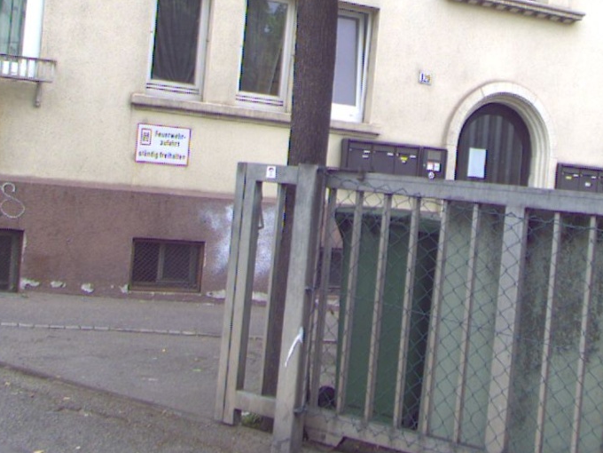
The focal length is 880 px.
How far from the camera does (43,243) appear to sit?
7.68 meters

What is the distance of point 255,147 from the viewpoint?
331 inches

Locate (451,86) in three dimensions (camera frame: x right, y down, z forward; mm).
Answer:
(1594, -1424, 9108)

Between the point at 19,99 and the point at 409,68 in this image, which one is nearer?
the point at 19,99

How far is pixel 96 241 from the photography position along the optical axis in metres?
7.86

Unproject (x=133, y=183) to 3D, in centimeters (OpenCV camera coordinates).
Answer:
(-151, -38, 803)

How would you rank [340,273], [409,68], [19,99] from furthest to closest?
[409,68]
[19,99]
[340,273]

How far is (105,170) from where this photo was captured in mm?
7922

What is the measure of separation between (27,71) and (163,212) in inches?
64.7

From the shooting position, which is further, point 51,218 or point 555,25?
point 555,25

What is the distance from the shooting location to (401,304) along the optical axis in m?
3.95

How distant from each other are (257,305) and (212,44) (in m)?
2.40

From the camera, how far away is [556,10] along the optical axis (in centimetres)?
932

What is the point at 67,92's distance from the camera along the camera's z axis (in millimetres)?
7740

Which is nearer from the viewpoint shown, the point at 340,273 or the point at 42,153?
the point at 340,273

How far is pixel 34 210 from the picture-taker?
301 inches

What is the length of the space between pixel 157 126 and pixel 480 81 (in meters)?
3.49

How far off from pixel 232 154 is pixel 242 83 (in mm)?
699

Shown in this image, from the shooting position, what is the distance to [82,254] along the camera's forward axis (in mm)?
7827

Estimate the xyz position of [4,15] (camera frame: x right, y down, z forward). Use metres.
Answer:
(-2.54, -1.75, 7.64)

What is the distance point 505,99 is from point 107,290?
15.0 feet

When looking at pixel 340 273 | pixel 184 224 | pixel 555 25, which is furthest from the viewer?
pixel 555 25

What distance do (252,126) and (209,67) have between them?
0.67 meters
